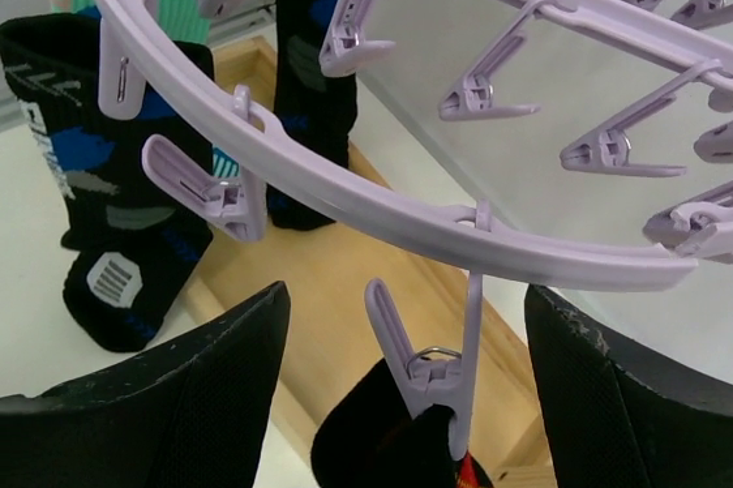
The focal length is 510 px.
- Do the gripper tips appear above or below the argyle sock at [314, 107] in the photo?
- below
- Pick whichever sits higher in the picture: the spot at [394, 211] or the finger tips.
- the spot at [394, 211]
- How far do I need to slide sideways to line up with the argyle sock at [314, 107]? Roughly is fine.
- 9cm to the left
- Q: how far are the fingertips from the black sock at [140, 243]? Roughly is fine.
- 34cm
